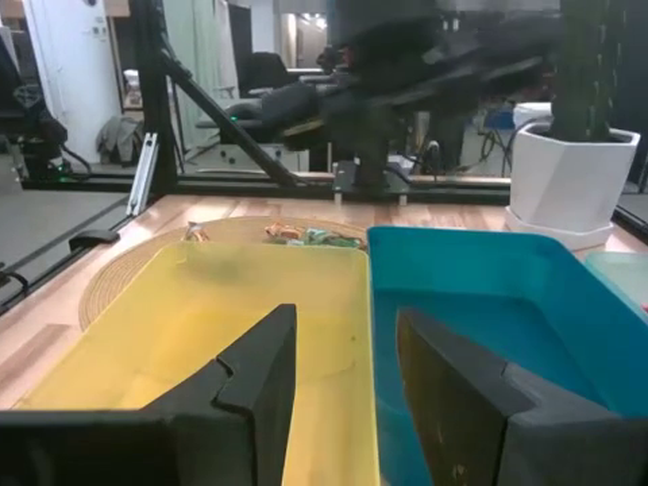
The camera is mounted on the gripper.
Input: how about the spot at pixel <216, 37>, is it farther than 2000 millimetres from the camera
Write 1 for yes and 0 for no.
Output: 1
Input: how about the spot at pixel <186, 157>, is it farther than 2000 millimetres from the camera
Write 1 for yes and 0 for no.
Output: 0
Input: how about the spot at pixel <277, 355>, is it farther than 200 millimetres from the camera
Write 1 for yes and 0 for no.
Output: 0
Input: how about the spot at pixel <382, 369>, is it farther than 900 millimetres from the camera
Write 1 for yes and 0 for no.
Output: 0
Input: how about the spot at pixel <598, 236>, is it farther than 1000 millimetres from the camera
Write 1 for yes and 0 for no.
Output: 0
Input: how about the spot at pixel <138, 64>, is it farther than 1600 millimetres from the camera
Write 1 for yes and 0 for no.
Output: 0
